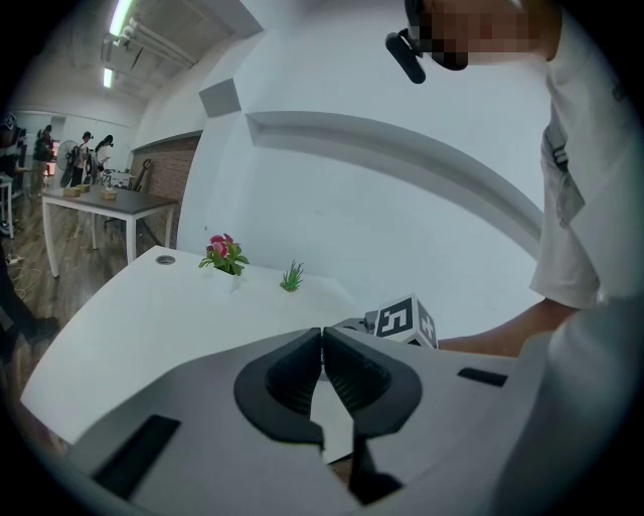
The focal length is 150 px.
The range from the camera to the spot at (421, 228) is 24.0 inches.
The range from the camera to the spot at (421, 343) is 5.4 inches.
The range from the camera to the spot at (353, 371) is 2.7 inches.
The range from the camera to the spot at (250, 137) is 29.4 inches.
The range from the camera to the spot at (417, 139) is 18.3 inches.
